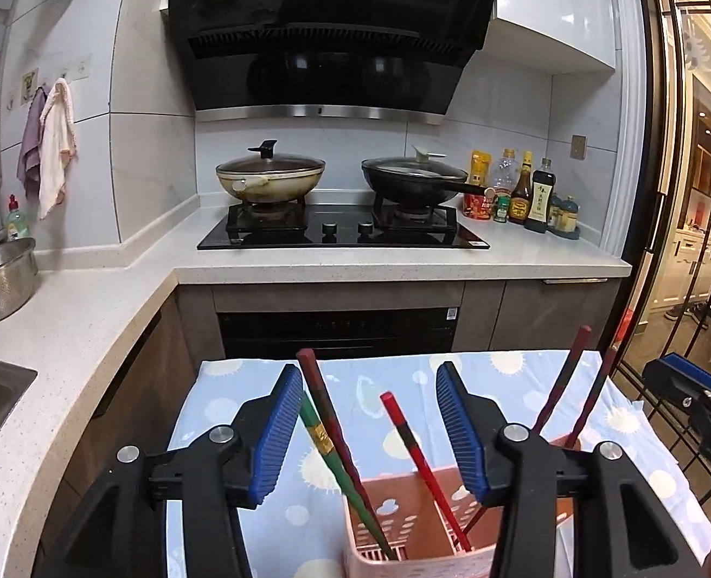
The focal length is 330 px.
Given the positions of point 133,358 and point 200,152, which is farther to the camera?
point 200,152

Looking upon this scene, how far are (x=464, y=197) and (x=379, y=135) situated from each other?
1.278 feet

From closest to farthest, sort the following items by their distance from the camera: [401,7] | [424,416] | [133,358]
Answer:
1. [424,416]
2. [133,358]
3. [401,7]

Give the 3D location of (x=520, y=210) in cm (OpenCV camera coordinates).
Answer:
(60.9, -28.8, 110.2)

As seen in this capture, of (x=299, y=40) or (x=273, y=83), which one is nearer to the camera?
(x=299, y=40)

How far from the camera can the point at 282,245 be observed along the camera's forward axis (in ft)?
2.585

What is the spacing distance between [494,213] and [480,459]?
122.5 cm

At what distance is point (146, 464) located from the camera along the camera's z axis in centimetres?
6.4

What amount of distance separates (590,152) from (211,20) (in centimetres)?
133.5

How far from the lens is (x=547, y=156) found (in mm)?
1218

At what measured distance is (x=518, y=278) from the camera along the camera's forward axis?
78.2 cm

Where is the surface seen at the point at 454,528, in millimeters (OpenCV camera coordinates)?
(72, 180, 194)

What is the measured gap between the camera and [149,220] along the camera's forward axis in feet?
2.527

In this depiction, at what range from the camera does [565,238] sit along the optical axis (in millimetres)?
1034

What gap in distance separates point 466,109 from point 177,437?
1349mm

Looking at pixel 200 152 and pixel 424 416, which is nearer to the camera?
pixel 424 416

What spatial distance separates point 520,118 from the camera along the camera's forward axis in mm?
1149

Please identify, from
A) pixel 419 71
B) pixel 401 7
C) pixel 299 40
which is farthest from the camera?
pixel 419 71

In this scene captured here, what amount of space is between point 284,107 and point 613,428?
4.009ft

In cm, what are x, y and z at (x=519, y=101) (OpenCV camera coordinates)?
(68.1, -78.7, 111.5)

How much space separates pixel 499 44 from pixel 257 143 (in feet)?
3.113

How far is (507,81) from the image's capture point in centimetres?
107.6

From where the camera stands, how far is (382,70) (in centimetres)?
90.8
